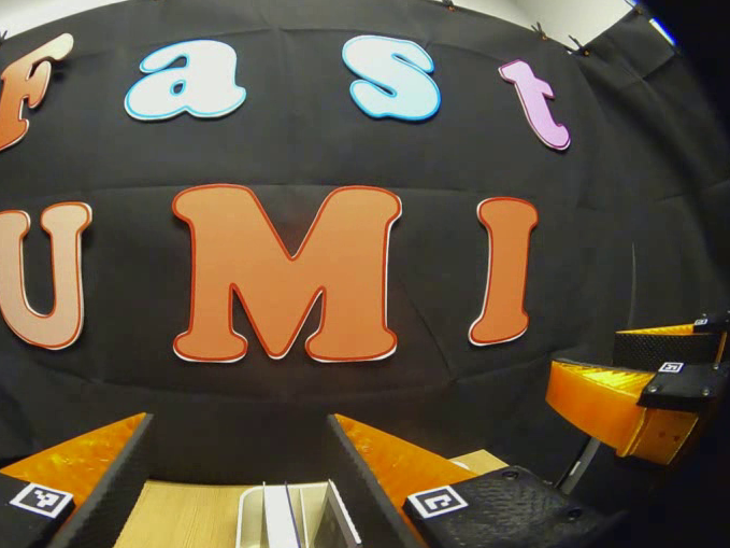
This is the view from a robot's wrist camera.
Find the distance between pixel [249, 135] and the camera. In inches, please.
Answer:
The camera is 21.1 inches from pixel [249, 135].
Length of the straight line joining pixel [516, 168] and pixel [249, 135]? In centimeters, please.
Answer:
Looks like 51.3 centimeters.
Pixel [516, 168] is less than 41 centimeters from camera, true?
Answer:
No.
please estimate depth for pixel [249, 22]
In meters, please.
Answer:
About 0.541 meters from the camera.
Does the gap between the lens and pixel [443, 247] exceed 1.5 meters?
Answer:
No.
